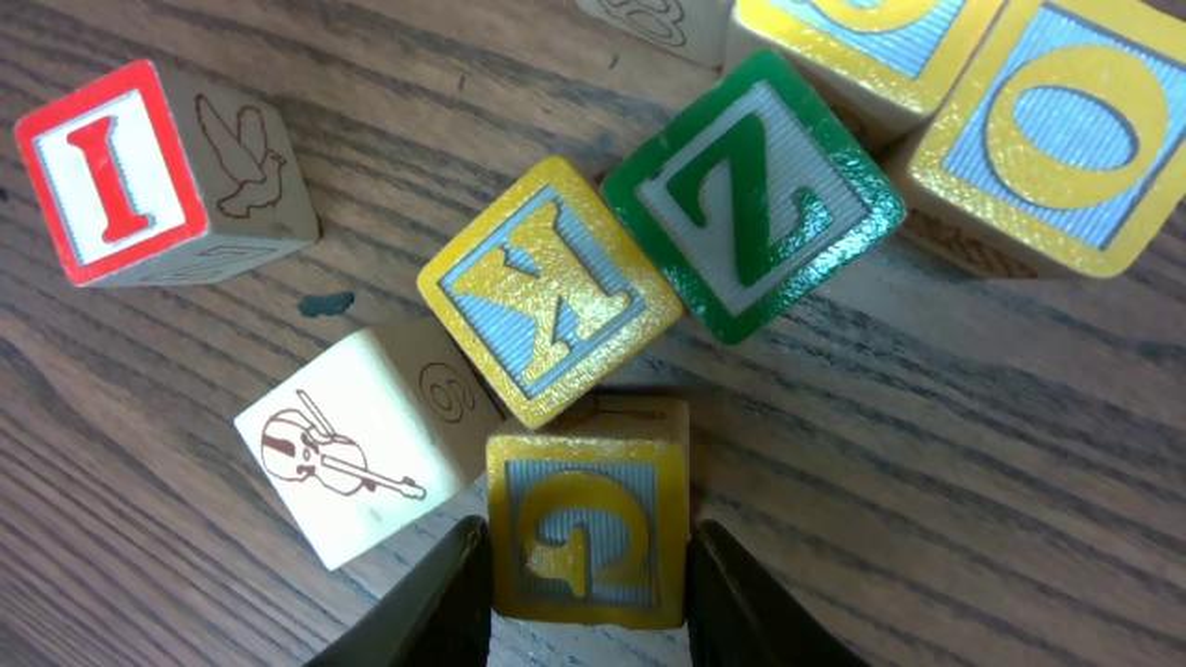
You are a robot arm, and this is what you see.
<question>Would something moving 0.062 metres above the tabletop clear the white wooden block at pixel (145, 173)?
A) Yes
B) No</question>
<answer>A</answer>
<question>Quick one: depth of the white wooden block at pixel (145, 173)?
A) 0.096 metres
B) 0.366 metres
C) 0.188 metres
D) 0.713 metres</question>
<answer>A</answer>
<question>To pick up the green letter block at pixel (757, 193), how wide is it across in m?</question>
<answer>0.029 metres.</answer>
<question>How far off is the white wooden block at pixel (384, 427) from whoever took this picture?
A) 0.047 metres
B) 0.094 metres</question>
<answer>B</answer>
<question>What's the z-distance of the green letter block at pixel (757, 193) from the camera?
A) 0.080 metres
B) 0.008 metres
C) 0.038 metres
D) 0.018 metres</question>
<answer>A</answer>
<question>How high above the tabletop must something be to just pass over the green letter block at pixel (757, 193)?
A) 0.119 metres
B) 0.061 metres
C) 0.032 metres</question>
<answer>C</answer>
